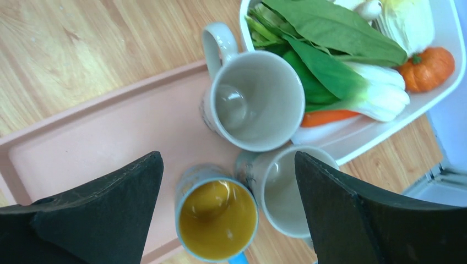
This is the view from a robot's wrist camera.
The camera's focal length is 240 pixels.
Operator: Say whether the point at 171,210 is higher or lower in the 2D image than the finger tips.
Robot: lower
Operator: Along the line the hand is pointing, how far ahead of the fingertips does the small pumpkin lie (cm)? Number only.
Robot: 23.9
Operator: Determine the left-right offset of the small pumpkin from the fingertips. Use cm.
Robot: 32.4 to the right
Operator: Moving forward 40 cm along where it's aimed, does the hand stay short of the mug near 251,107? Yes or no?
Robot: no
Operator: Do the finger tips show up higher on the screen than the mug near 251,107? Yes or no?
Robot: no
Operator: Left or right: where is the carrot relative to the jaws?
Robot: right
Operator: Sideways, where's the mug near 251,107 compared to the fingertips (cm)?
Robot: 3.5 to the right
